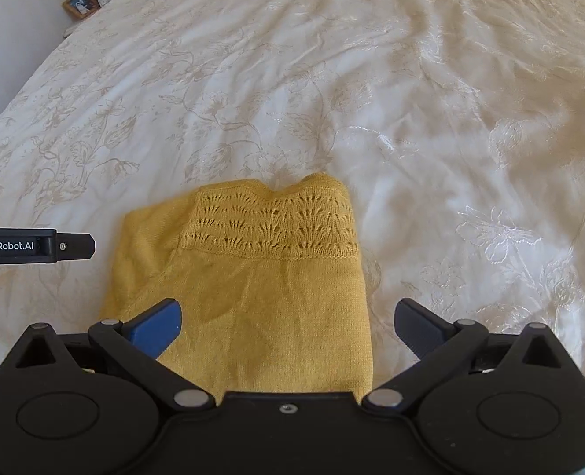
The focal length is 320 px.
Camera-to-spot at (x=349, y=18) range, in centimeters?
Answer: It's 44.4 cm away.
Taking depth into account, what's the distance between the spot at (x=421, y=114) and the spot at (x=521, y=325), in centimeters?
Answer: Close to 23.4 cm.
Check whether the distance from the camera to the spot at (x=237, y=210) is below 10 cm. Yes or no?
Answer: no
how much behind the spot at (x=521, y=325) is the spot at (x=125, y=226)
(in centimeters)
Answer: 10.7 cm behind.
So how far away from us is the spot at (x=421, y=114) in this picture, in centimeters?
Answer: It's roughly 31.4 cm from the lens.
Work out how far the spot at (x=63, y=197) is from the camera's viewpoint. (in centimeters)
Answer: 36.0 cm.
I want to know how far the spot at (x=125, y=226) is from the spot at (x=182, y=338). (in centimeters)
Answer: They're about 13.9 cm apart.
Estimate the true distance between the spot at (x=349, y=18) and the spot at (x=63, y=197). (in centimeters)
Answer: 51.0 cm
